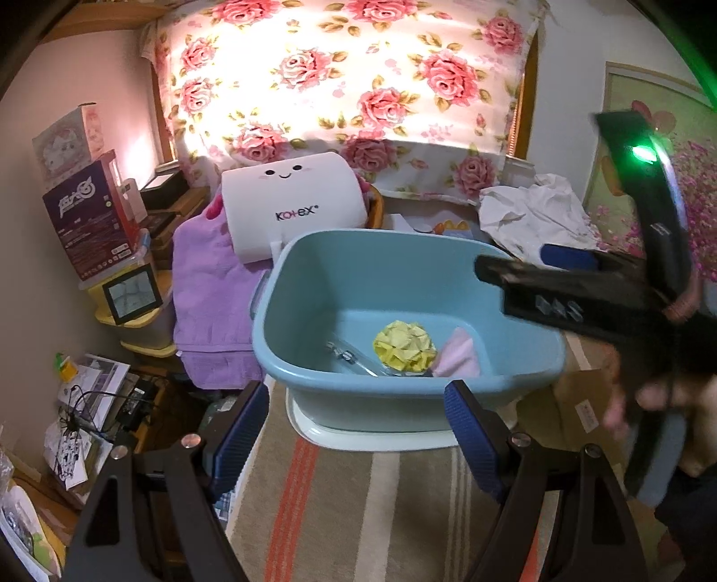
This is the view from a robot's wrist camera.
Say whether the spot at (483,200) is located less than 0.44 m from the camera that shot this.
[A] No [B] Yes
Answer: A
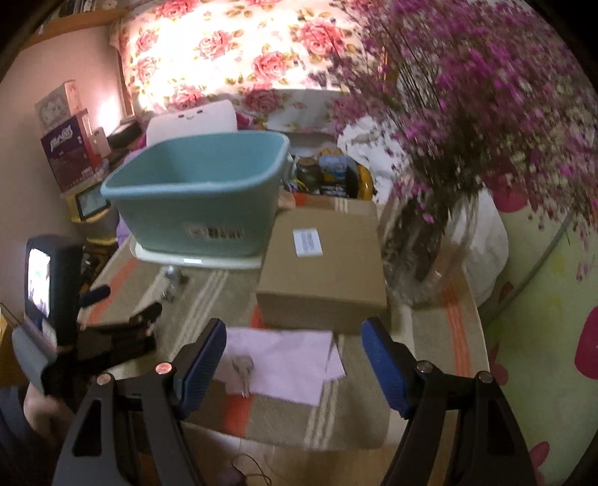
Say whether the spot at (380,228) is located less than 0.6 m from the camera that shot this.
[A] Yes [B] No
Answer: A
